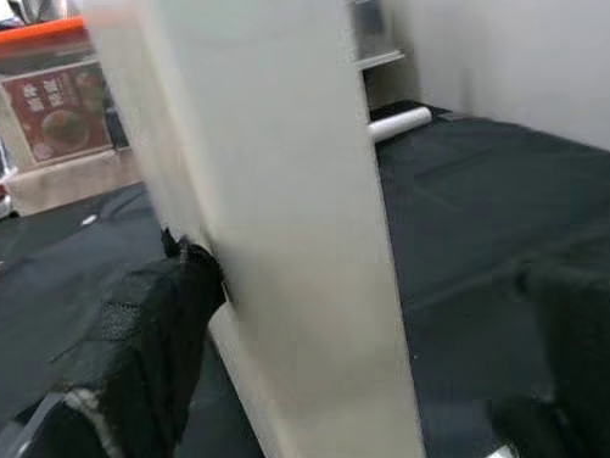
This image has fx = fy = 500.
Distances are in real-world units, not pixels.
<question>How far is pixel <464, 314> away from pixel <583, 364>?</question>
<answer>262 mm</answer>
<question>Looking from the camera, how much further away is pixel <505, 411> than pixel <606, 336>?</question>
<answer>20 mm</answer>
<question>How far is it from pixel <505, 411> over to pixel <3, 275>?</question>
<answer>612 mm</answer>
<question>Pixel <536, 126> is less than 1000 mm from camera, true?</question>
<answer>yes</answer>
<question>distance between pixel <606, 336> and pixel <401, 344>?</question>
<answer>41 mm</answer>
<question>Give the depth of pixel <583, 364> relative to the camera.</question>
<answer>81 mm</answer>
